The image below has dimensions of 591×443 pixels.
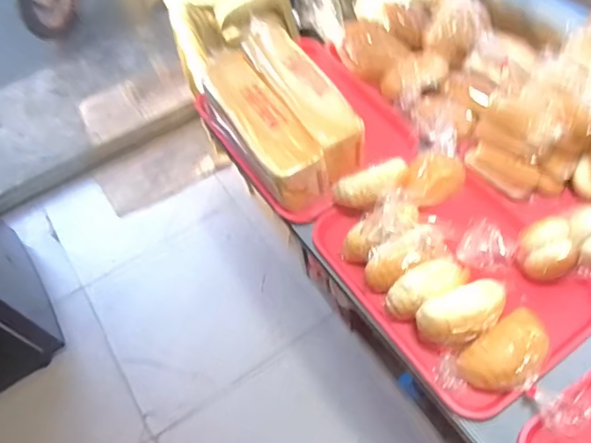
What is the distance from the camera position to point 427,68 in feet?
3.052

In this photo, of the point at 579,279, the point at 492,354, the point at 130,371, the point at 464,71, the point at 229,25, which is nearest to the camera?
the point at 492,354

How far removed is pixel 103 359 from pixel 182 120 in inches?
37.53

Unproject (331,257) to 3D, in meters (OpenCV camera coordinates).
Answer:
(0.064, 0.061, 0.838)

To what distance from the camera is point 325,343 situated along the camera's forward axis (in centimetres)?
148.3

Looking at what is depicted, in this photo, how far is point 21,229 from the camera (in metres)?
1.870

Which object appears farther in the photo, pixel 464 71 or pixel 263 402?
pixel 263 402

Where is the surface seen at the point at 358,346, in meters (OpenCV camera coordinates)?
(0.190, 0.375, 1.457)

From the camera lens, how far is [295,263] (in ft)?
5.351

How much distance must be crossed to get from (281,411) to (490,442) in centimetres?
88.5

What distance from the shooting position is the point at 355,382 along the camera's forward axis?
4.695 feet

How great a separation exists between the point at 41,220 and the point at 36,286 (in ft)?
1.013

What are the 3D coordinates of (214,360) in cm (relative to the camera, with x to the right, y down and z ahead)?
(-24.5, 42.6, 152.3)

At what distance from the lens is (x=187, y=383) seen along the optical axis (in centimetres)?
149.9

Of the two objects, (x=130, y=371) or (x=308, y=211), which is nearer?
(x=308, y=211)

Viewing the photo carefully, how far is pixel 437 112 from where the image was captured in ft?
2.930

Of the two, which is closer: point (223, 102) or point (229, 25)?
point (223, 102)

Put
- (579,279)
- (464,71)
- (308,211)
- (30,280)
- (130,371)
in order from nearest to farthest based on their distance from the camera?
(579,279)
(308,211)
(464,71)
(130,371)
(30,280)

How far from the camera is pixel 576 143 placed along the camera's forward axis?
2.494 feet

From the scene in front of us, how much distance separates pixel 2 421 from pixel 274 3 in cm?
141.7

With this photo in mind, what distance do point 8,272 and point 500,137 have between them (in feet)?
5.300

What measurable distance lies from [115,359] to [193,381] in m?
0.252

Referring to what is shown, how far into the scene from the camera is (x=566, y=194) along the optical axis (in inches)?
33.01
